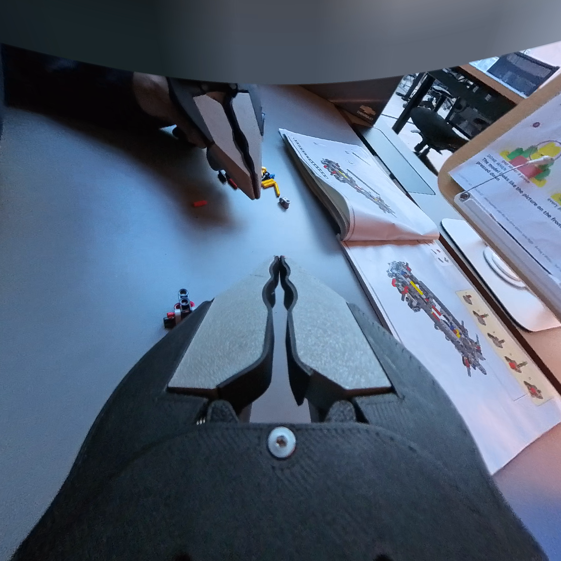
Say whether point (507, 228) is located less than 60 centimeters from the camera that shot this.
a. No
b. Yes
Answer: b
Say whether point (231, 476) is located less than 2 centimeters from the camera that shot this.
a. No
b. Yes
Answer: a
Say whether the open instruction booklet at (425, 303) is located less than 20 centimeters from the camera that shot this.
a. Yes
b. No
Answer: b
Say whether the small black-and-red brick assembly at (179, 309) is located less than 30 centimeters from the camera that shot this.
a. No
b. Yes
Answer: b
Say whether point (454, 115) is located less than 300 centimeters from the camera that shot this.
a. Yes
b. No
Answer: a
